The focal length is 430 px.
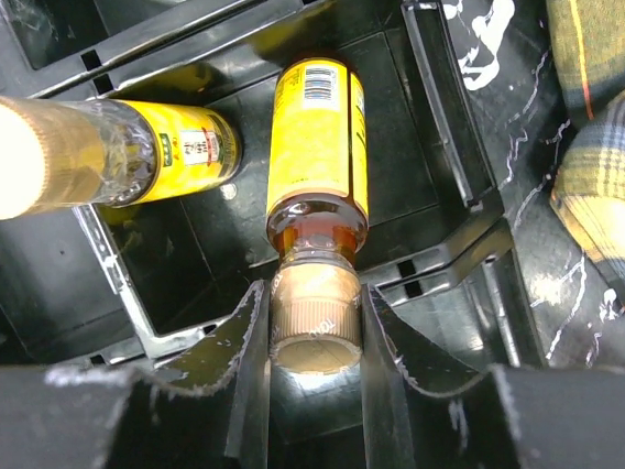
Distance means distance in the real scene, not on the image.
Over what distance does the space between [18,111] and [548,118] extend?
0.235 metres

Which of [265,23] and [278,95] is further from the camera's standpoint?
[278,95]

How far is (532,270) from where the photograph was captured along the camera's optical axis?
0.806 ft

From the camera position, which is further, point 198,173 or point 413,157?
point 413,157

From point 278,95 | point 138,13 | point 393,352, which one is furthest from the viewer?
point 138,13

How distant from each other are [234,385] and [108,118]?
0.105 metres

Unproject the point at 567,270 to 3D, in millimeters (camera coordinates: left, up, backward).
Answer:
(-147, -21, -243)

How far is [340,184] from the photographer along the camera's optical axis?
0.151 meters

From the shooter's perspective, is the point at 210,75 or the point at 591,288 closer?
the point at 210,75

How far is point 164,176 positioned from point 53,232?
16.5cm

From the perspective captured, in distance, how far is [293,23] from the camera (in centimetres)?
16.9

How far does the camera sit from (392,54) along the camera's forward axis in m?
0.229

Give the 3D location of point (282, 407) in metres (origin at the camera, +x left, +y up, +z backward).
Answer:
(0.020, -0.117, -0.290)

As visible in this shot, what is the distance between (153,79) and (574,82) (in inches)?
7.57

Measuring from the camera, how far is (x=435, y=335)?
0.859 feet

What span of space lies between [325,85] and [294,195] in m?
0.058

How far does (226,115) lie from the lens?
24.6 cm

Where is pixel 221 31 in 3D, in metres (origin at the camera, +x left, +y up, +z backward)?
(0.035, 0.077, -0.164)

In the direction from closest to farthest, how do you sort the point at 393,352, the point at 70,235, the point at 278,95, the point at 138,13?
1. the point at 393,352
2. the point at 278,95
3. the point at 138,13
4. the point at 70,235

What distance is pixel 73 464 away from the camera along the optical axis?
30 millimetres

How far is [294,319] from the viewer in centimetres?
11.8

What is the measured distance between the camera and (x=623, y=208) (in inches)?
7.76
